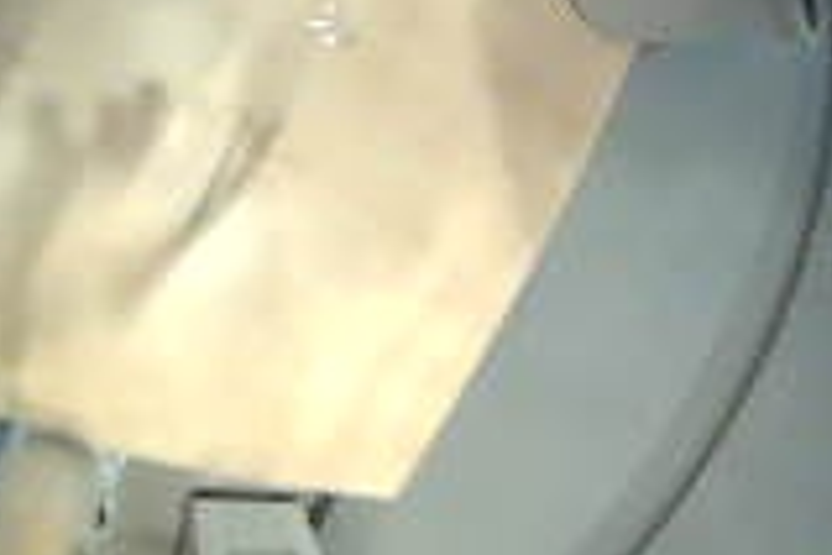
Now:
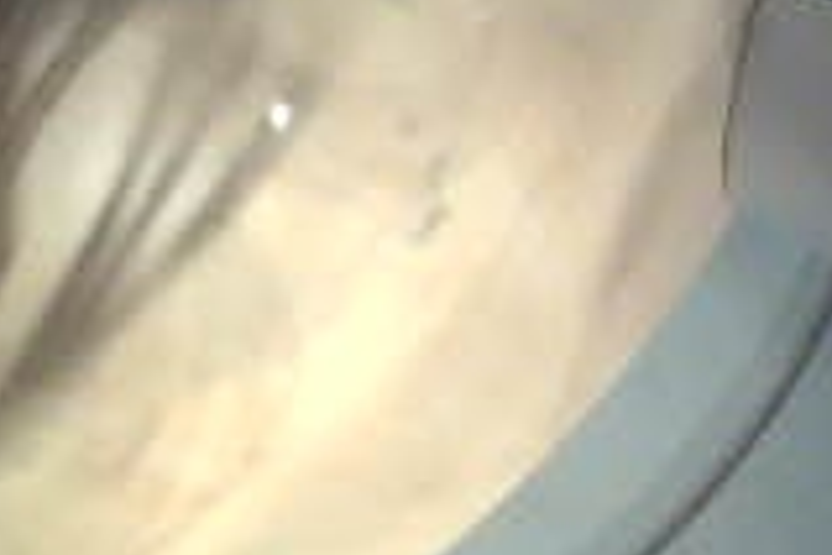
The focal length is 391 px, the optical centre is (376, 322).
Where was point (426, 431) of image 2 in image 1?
[393, 173]
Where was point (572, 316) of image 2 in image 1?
[474, 107]
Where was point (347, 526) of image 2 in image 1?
[364, 258]
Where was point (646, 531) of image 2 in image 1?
[713, 408]
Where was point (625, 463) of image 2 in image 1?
[675, 348]
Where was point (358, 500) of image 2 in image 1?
[364, 227]
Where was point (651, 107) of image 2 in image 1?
out of view
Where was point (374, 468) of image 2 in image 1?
[366, 196]
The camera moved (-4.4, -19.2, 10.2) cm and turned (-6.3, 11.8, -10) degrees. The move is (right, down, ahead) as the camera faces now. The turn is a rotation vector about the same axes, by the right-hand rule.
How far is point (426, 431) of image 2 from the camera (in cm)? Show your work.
Same point in image 1: (393, 173)
Lens distortion: small
Corrected for the turn = (393, 173) rotated by (6.3, -11.8, 10) degrees = (342, 119)
Shift in y = 119 − 431 = -312 px
Pixels from centre = 119 − 322 = -203 px
Depth = (focal length × move down − pixels from centre × move ahead) ÷ shift = (391 × (-19.2) − (-203) × 10.2) ÷ (-312) = (-7507.2 − (-2070.6)) ÷ (-312) = -5436.6 ÷ (-312) = 17.4 cm
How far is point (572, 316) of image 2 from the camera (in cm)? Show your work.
Same point in image 1: (474, 107)
Lens distortion: too large to triangulate
Depth ≈ 18.1 cm
